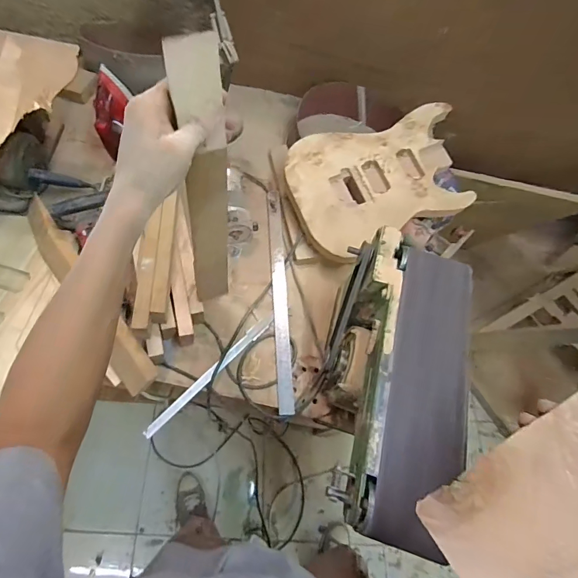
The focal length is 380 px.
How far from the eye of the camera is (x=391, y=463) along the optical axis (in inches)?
19.04

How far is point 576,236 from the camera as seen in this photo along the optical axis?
1654mm

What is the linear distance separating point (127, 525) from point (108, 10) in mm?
1580

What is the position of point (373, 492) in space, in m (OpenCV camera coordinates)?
(0.092, 0.235, 0.473)

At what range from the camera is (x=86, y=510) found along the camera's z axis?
47.39 inches

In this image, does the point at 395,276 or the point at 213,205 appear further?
the point at 395,276

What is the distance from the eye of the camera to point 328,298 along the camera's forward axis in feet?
2.82

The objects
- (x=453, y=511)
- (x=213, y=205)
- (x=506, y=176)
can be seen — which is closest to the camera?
(x=453, y=511)

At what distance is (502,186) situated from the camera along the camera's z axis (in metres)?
1.19

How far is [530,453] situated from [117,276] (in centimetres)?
40.5

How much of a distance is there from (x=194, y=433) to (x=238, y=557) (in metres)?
0.85

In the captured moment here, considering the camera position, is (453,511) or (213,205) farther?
(213,205)

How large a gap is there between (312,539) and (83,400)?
1.18 meters

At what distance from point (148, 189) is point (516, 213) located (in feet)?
3.88

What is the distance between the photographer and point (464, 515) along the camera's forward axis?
36.7cm

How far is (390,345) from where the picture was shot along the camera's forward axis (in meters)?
0.56

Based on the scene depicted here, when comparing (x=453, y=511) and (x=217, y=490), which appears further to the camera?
(x=217, y=490)

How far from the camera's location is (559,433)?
0.37 m

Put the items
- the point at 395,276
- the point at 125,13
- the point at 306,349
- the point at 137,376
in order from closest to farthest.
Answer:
the point at 395,276 < the point at 137,376 < the point at 306,349 < the point at 125,13

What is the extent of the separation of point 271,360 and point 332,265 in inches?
9.74

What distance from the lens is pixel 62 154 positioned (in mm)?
918

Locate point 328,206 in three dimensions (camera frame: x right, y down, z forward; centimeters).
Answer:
(7.6, -17.8, 82.4)

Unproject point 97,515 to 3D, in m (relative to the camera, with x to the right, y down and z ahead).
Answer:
(-0.629, 0.728, 1.202)
